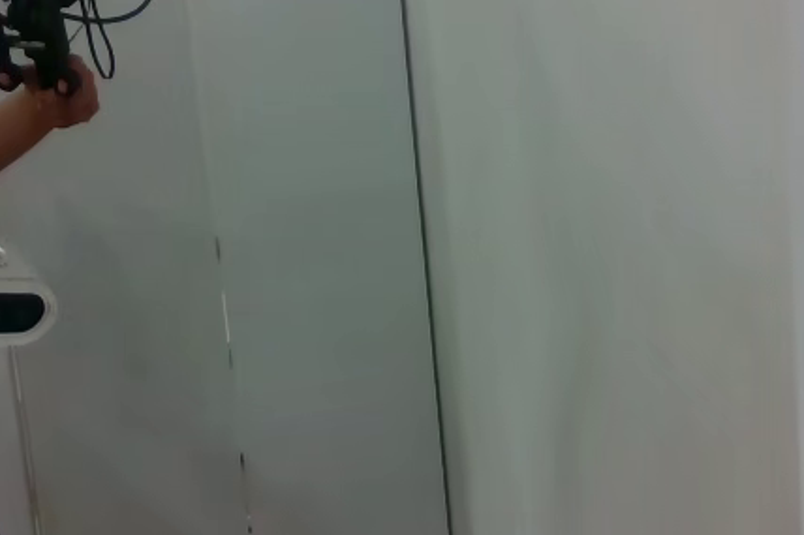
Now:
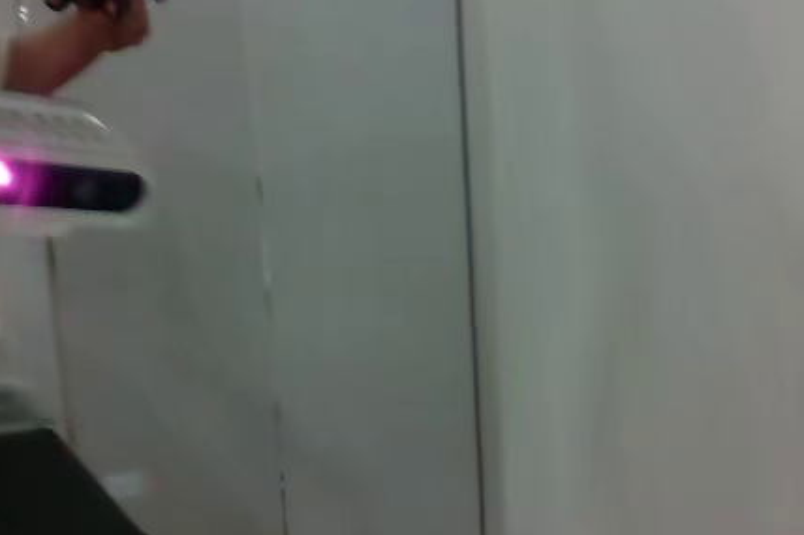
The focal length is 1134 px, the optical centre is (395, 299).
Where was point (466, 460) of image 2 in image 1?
[434, 508]
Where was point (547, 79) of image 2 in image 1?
[493, 134]
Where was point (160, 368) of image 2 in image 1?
[123, 430]
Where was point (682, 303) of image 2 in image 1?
[630, 352]
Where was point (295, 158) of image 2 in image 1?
[251, 215]
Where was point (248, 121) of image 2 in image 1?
[203, 180]
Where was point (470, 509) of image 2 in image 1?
out of view
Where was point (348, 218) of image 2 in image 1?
[306, 272]
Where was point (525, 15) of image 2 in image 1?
[469, 72]
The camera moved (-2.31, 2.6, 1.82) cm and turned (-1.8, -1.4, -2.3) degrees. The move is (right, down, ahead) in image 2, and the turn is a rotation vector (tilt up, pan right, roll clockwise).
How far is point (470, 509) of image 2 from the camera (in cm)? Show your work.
Match in image 1: out of view, so can't triangulate
Depth by eye ≈ 202.0 cm
